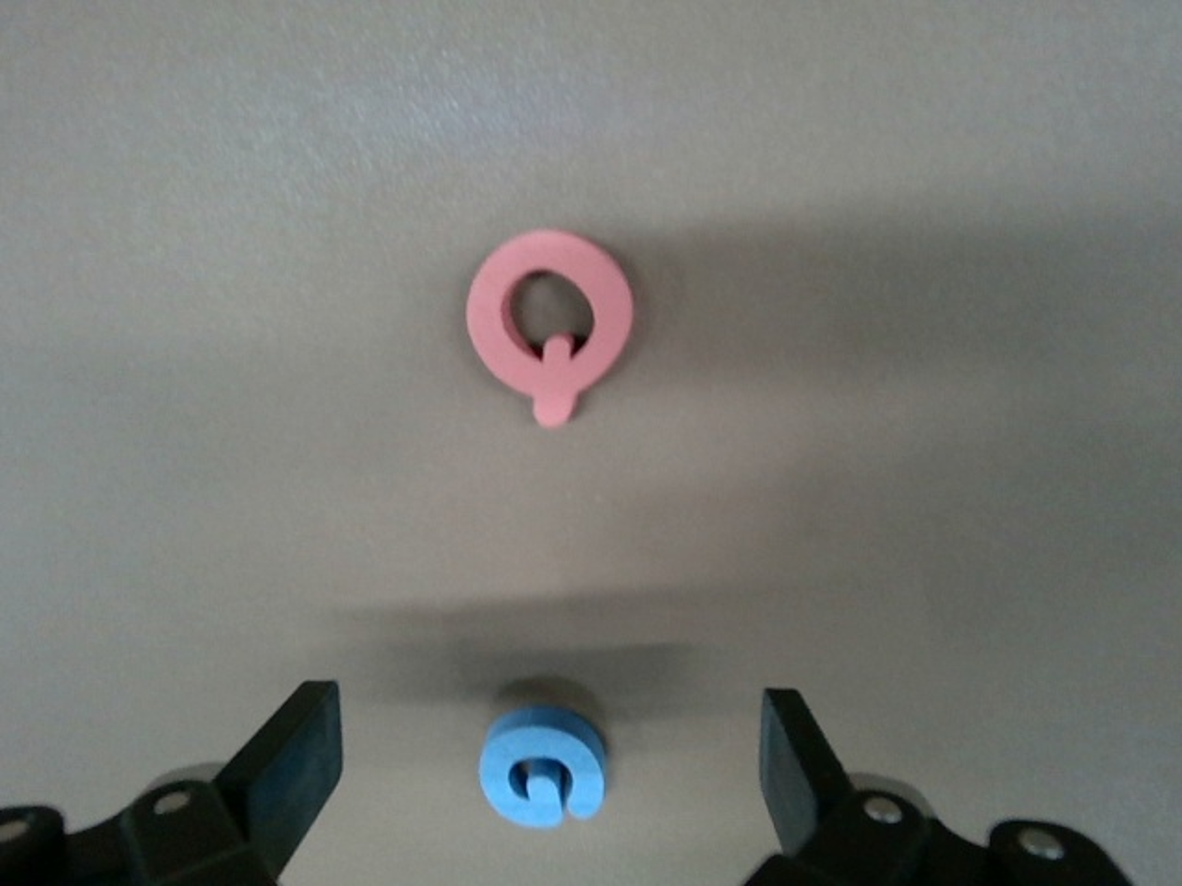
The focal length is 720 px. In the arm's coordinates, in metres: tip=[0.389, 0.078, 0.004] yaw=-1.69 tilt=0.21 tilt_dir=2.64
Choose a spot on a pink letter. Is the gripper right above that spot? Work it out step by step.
Pink letter: at (551, 342)
Spot straight below the gripper: (559, 684)
Error right in the picture ≈ 0.003 m
Error up in the picture ≈ 0.086 m
Picture right, in the arm's axes = (cos(yaw), sin(yaw)) = (cos(-1.69), sin(-1.69)) = (-0.119, -0.993)
Picture up, in the arm's axes = (-sin(yaw), cos(yaw)) = (0.993, -0.119)
Move = error right · picture right + error up · picture up = 0.003 · (-0.119, -0.993) + 0.086 · (0.993, -0.119) = (0.085, -0.013) m
Target = tip + move = (0.389, 0.078) + (0.085, -0.013) = (0.474, 0.065) m
Length of the move = √(0.085² + (-0.013)²) = 0.086 m
Lined up (within 0.02 m)? 0.086 ≥ 0.02, so no
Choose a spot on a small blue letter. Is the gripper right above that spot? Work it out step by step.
Small blue letter: at (543, 772)
Spot straight below the gripper: (559, 684)
Error right in the picture ≈ -0.004 m
Error up in the picture ≈ -0.024 m
Picture right, in the arm's axes = (cos(yaw), sin(yaw)) = (cos(-1.69), sin(-1.69)) = (-0.119, -0.993)
Picture up, in the arm's axes = (-sin(yaw), cos(yaw)) = (0.993, -0.119)
Move = error right · picture right + error up · picture up = -0.004 · (-0.119, -0.993) + (-0.024) · (0.993, -0.119) = (-0.023, 0.007) m
Target = tip + move = (0.389, 0.078) + (-0.023, 0.007) = (0.366, 0.085) m
Length of the move = √((-0.023)² + 0.007²) = 0.024 m
Lined up (within 0.02 m)? 0.024 ≥ 0.02, so no
